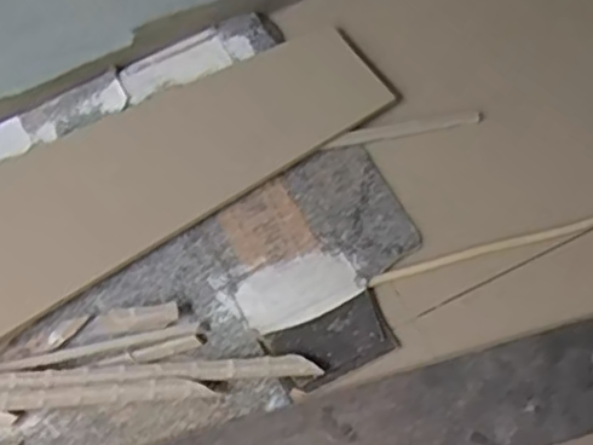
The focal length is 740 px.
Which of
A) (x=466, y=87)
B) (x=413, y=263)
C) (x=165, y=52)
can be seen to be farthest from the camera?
(x=466, y=87)

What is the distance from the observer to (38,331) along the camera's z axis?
1.762 feet

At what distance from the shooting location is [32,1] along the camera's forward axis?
0.510 m

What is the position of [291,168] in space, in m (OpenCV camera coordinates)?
(-0.004, -0.041, 0.577)

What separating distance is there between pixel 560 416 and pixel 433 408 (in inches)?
3.34

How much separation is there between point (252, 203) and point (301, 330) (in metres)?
0.107

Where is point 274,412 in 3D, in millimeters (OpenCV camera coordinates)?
(-15, 129, 499)

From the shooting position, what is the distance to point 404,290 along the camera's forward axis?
53.8 centimetres

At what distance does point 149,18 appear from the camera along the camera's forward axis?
578 mm

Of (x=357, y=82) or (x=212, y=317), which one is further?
(x=357, y=82)

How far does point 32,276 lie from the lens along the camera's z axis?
960 millimetres

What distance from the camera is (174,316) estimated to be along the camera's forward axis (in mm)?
520

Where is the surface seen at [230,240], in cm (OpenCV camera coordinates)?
(-4.9, 1.3, 55.4)

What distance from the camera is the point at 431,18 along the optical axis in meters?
0.675

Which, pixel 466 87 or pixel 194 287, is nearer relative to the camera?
pixel 194 287

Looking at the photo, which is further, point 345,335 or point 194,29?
point 194,29

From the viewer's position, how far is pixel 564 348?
1.660 ft

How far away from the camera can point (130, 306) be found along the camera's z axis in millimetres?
542

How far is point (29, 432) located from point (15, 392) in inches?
1.14

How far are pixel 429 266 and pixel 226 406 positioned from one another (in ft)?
0.577

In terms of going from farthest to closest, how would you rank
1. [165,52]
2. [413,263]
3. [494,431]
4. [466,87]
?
1. [466,87]
2. [165,52]
3. [413,263]
4. [494,431]

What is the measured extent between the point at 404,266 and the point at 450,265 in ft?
0.112

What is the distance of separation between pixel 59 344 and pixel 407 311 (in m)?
0.248
